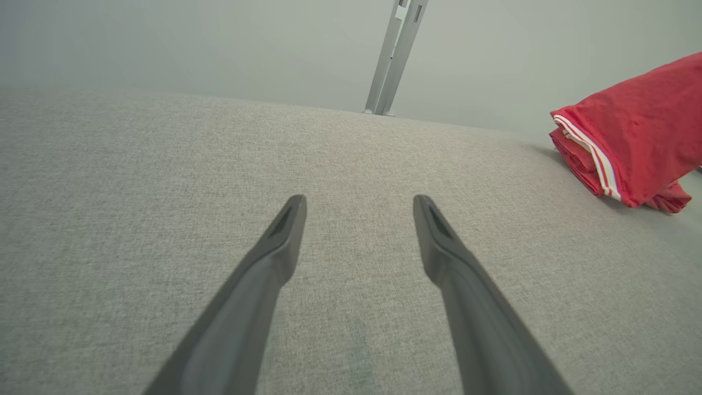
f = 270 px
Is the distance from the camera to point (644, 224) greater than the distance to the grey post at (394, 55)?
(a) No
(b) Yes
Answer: (a)
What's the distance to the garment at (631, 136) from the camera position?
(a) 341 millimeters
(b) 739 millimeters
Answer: (a)
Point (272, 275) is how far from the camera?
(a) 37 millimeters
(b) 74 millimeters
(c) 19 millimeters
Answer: (b)
